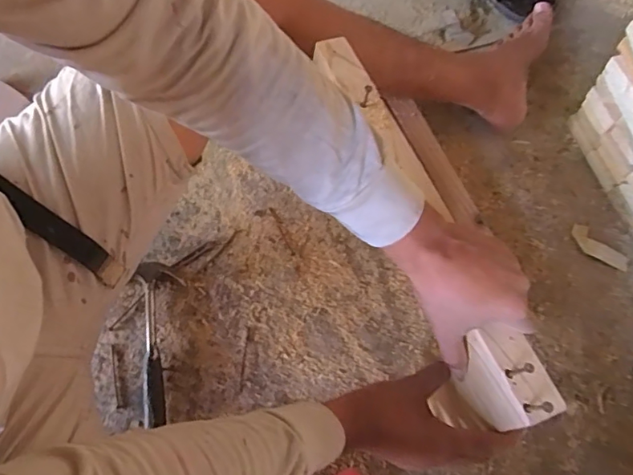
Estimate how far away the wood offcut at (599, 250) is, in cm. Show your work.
Opposite edges: (571, 228), (626, 271)
Actual size ≈ 9.8 cm
Size in pixels = sqrt((626 - 571)^2 + (271 - 228)^2) = 70 px
Focal length ≈ 510 px
Distance = focal length * actual size / size in pixels = 510 * 9.8 / 70 = 71.4 cm
